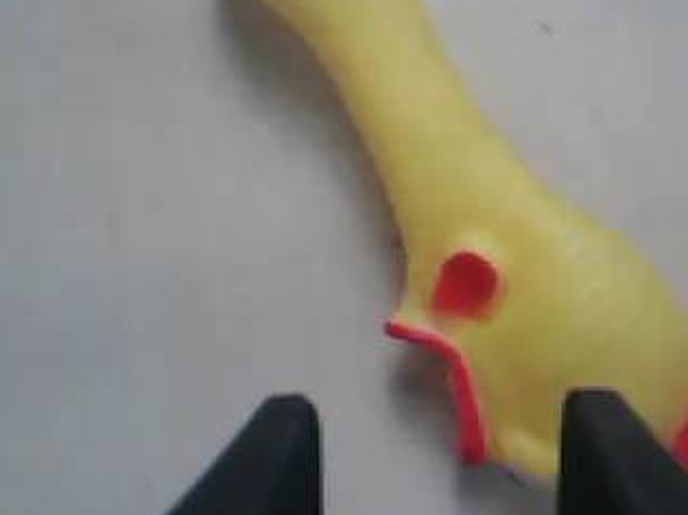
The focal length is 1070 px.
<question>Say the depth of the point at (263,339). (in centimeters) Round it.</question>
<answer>Around 25 cm.</answer>
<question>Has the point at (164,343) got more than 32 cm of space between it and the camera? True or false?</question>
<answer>False.</answer>
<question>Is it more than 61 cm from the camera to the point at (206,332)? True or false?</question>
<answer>False.</answer>
